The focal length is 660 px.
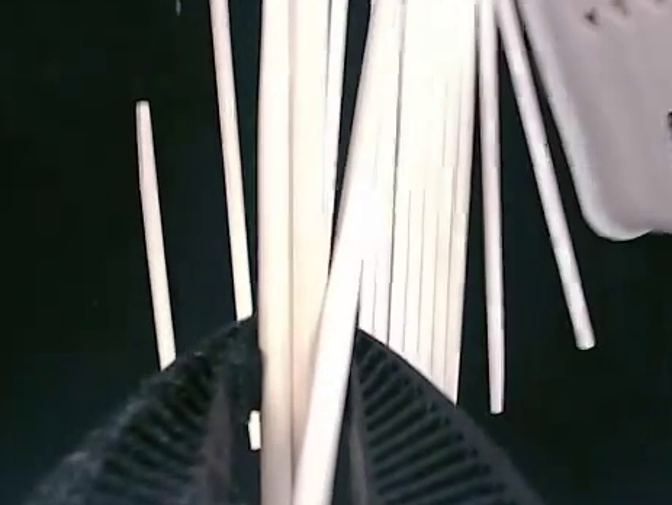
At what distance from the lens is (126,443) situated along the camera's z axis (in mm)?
95

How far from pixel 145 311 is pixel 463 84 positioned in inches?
5.60

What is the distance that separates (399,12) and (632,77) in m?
0.081

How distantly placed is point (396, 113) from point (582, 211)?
0.085m

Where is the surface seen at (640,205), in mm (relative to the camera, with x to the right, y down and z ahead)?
(112, -17, 245)

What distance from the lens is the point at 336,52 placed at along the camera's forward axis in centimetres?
23.6

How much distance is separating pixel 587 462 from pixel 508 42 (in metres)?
0.169

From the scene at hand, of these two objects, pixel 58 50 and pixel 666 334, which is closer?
pixel 58 50

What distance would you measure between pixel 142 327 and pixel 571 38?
0.597ft

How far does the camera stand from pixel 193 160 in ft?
0.760

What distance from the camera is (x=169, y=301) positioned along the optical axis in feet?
0.767

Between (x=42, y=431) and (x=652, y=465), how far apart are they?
239mm

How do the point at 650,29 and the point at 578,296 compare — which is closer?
the point at 650,29

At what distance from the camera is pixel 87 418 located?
9.18 inches

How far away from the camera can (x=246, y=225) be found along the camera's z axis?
237 millimetres

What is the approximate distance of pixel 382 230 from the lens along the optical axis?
245 mm

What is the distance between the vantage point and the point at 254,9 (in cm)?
23.0

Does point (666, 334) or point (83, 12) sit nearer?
point (83, 12)

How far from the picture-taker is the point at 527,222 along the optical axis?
0.257 m

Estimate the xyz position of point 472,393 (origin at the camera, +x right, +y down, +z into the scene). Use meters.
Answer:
(0.053, 0.055, 0.259)

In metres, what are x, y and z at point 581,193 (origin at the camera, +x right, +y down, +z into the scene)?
(0.096, -0.023, 0.260)
